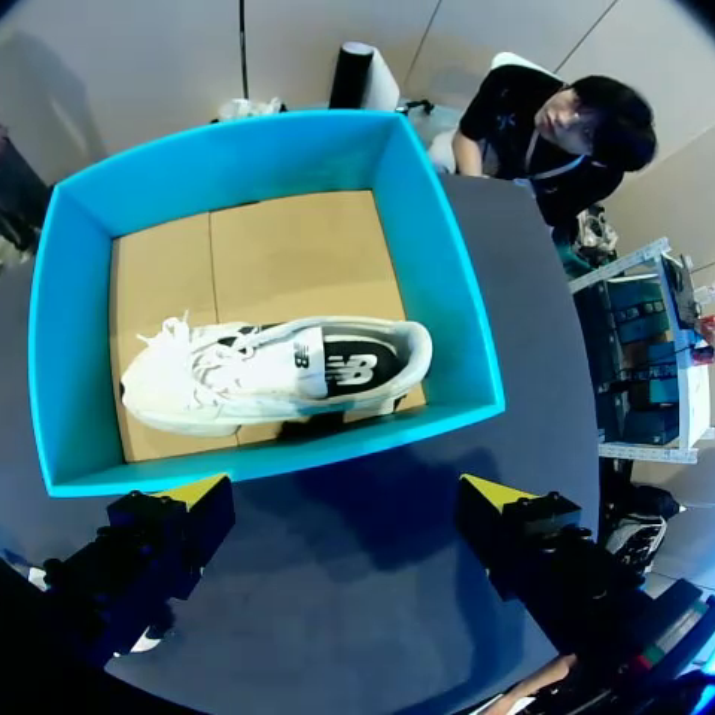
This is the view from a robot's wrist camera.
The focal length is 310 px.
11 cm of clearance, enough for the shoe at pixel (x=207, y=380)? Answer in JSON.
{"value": true}

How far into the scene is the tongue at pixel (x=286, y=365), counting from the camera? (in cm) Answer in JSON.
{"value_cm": 22.7}

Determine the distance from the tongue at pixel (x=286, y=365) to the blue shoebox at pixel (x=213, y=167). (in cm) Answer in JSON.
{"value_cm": 23.1}

